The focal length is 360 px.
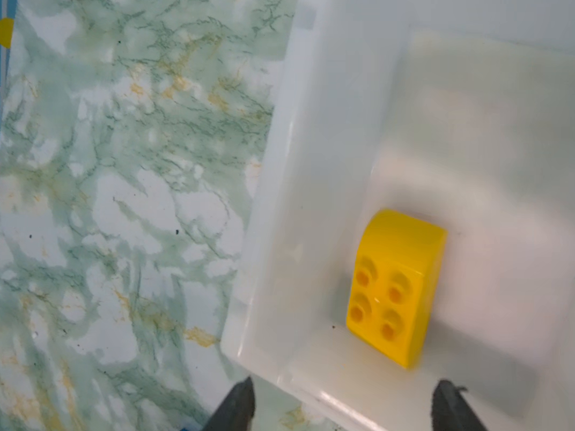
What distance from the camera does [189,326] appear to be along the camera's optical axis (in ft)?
0.844

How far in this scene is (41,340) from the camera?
1.162ft

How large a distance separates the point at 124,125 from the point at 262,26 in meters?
0.128

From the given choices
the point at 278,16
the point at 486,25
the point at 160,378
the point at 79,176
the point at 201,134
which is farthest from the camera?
the point at 79,176

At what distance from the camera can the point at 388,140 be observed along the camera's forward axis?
0.170 m

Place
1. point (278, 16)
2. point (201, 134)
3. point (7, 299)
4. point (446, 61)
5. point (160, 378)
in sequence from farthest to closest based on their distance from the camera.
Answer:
point (7, 299) → point (160, 378) → point (201, 134) → point (278, 16) → point (446, 61)

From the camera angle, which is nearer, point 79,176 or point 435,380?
point 435,380

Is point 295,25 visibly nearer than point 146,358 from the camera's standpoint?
Yes

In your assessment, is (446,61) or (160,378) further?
(160,378)

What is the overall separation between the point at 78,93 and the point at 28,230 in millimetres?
130

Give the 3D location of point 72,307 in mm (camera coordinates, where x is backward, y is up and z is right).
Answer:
(-325, -69, -171)

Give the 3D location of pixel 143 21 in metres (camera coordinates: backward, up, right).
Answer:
(-0.252, 0.122, -0.094)

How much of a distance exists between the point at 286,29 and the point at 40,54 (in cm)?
23.1

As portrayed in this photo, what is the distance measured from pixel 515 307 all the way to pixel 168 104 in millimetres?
229

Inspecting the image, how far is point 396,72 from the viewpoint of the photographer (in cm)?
16.3

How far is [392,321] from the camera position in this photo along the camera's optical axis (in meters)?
0.146

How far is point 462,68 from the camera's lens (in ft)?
0.487

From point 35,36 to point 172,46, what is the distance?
0.502 feet

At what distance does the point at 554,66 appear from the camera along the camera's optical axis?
130 millimetres

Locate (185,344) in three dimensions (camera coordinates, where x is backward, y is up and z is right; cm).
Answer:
(-26.1, -8.1, -6.6)

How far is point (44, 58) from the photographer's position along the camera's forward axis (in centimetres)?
31.3

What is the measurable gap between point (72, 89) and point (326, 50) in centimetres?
26.3

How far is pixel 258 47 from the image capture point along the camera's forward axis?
0.676ft
